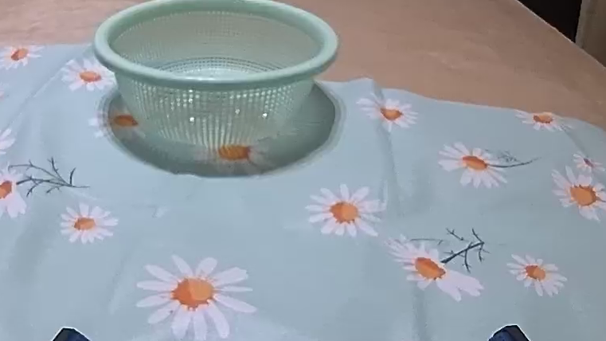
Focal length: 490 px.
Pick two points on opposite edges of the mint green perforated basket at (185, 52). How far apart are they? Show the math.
Actual size ~ 15.4 cm
Opposite edges: (113, 71), (322, 71)
Size in pixels = 322 - 113 = 209 px
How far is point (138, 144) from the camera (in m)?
0.39
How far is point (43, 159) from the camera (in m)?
0.36
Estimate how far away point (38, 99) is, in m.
0.42
